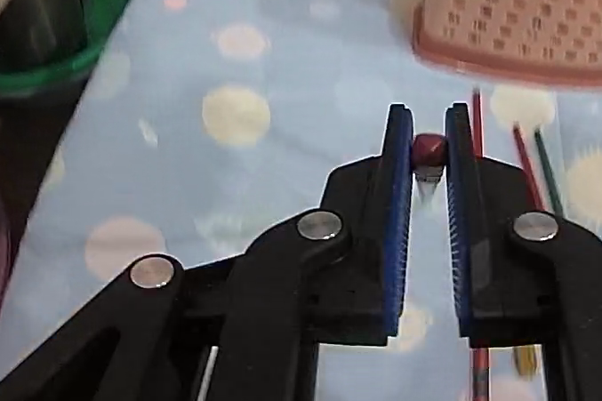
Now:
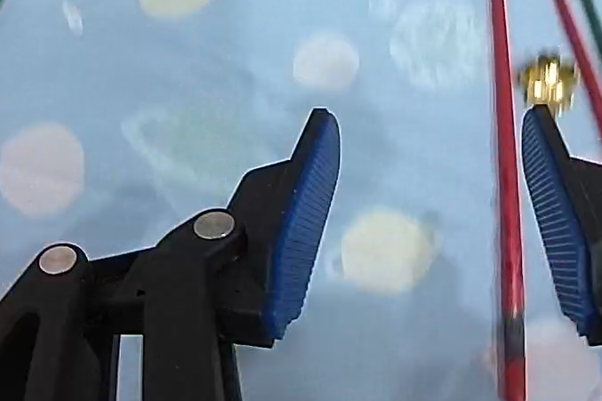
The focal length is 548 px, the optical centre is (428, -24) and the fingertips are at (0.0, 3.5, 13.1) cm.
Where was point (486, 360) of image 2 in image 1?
out of view
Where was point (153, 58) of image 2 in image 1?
[219, 175]
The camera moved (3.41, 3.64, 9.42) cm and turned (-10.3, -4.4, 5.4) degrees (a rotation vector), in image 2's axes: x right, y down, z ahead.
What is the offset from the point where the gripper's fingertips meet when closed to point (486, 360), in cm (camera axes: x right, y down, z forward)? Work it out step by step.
In image 1: out of view, so can't triangulate
Depth by eye ≈ 16.7 cm
Right of the camera ≈ 2.1 cm
Down from the camera ≈ 14.3 cm
Offset = (right, down, depth) − fingertips = (2.1, 14.3, 16.7) − (0.0, 3.5, 13.1) = (2.1, 10.8, 3.6) cm
If I closed now, would that point be between the fingertips? no
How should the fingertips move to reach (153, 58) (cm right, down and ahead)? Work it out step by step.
In image 1: (219, 175)
Lens distortion: noticeable, but triangulation still works here
Corrected for the turn = (219, 175) rotated by (10.3, 4.4, -5.4) degrees = (288, 81)
Parallax in x = 288 − 153 = 135 px
Pixels from centre = 288 − 428 = -140 px
Depth = (focal length × move right − pixels from centre × move ahead) / parallax = (548 × 3.41 − (-140) × 9.42) / 135 = (1868.68 − (-1318.8)) / 135 = 3187.48 / 135 = 23.6 cm
Right of the camera ≈ -13.2 cm
Down from the camera ≈ 3.9 cm
Offset = (right, down, depth) − fingertips = (-13.2, 3.9, 23.6) − (0.0, 3.5, 13.1) = (-13.2, 0.4, 10.5) cm
If I closed now, would that point be between the fingertips? no
